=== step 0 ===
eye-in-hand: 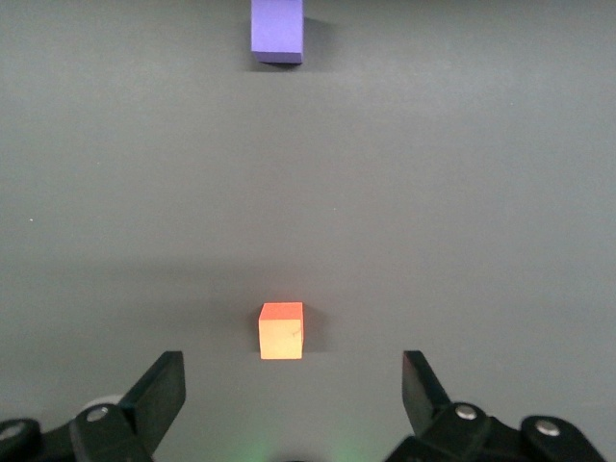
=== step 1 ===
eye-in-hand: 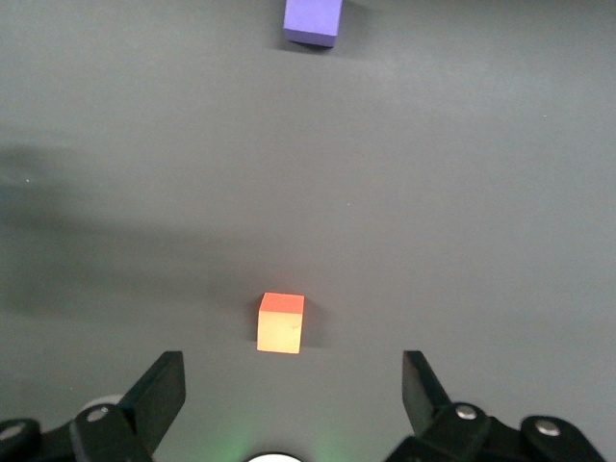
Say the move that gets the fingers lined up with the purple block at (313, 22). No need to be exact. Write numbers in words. right: two centimetres and up: twenty-seven centimetres
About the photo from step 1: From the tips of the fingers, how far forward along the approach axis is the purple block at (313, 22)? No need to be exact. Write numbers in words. twenty-nine centimetres
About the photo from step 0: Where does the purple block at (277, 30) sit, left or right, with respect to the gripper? left
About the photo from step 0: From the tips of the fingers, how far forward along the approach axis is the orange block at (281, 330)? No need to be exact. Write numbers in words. thirty-six centimetres
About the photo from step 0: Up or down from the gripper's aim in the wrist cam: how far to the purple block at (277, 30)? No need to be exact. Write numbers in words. up: twenty-seven centimetres
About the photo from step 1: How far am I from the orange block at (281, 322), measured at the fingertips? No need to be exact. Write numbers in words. thirty-six centimetres
